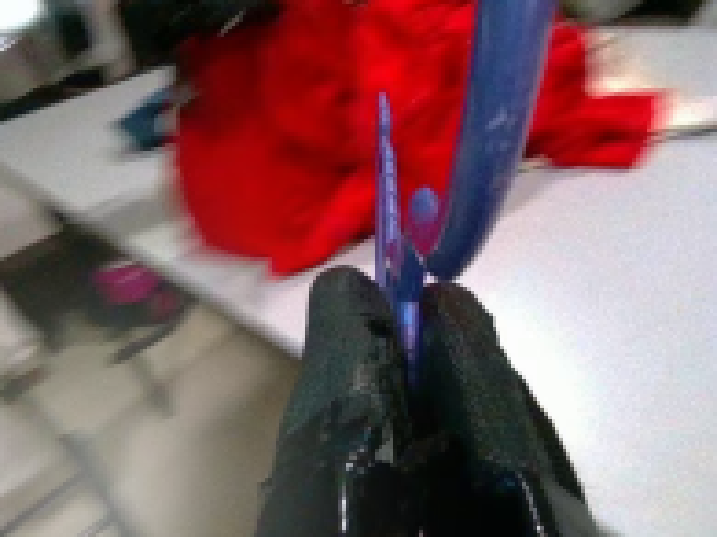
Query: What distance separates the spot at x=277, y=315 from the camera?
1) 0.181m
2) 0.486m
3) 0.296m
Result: 3) 0.296m
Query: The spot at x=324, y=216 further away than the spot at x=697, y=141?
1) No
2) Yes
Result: 1) No
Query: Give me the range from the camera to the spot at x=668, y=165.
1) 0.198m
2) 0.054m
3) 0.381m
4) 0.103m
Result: 3) 0.381m
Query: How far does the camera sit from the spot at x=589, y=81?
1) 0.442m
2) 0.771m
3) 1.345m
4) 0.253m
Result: 1) 0.442m
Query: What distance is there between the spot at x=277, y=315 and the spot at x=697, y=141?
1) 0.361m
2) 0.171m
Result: 1) 0.361m
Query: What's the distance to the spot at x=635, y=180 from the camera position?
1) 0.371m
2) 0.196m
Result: 1) 0.371m
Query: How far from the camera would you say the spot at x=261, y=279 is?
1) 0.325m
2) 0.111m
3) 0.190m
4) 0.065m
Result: 1) 0.325m
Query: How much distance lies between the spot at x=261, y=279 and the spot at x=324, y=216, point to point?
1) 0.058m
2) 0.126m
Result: 1) 0.058m
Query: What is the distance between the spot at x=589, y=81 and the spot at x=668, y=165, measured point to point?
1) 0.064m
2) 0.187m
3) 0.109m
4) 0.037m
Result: 3) 0.109m
